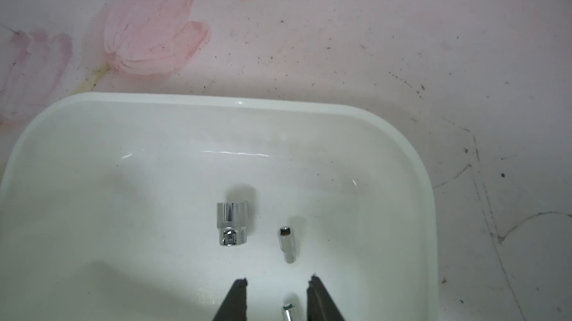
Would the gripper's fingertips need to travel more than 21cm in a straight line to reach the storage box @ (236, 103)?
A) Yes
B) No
B) No
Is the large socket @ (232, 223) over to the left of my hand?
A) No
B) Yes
B) Yes
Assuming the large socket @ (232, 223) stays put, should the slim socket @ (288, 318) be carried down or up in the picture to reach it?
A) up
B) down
A) up
